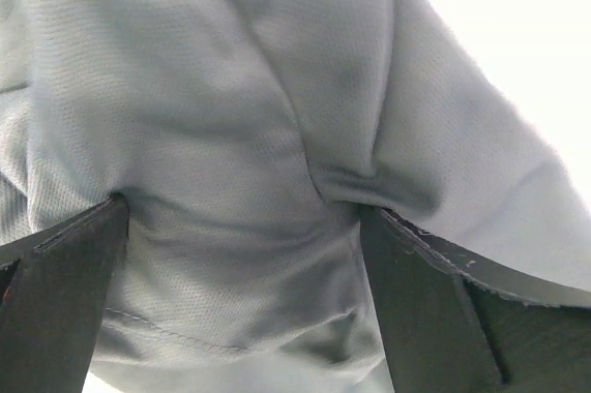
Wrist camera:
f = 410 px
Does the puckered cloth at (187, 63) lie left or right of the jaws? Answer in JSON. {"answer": "left"}
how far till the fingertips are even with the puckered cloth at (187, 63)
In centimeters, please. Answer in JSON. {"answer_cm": 1.8}
